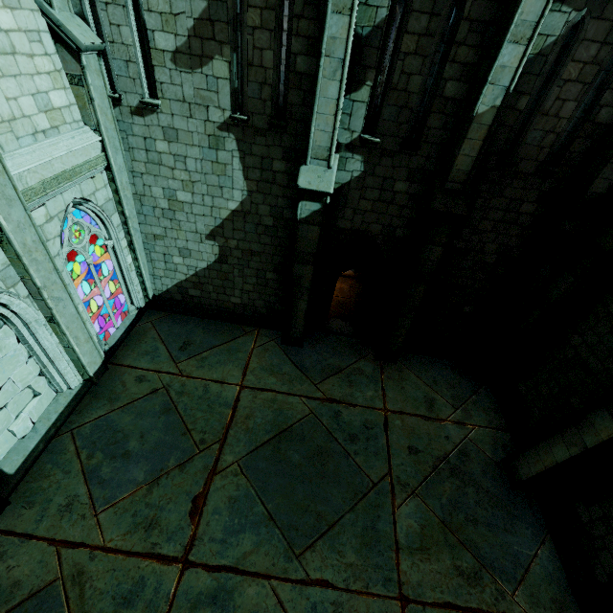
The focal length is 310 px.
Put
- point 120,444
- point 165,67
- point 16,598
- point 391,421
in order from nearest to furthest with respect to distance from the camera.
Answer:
point 16,598
point 165,67
point 120,444
point 391,421

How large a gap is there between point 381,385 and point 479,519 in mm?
3874

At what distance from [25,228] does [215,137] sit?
440cm

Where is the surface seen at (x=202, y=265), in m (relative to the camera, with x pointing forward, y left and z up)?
(9.75, 3.31, 1.29)

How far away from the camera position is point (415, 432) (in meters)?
8.55

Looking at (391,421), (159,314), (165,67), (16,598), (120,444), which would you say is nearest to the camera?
(16,598)

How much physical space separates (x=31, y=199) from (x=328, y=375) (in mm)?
8155

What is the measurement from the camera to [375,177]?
7.66 metres

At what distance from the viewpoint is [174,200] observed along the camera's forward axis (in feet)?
28.0

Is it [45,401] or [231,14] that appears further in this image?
[45,401]

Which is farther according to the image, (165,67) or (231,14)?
(165,67)

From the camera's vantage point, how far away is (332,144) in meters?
6.85

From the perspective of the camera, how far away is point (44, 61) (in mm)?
5980

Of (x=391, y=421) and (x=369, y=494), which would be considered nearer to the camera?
(x=369, y=494)

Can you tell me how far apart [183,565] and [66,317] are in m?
5.75

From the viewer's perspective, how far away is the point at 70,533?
6.05 m

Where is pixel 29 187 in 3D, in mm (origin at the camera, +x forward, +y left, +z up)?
(5695, 5152, 2216)

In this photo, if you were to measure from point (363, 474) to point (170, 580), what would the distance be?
447 centimetres

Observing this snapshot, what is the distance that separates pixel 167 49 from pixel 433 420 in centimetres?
1123

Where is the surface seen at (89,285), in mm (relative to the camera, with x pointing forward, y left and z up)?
(8594, 6083, 577)

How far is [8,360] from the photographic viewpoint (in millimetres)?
6449

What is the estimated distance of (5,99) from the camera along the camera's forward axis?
17.6ft

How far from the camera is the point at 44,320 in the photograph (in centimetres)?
680
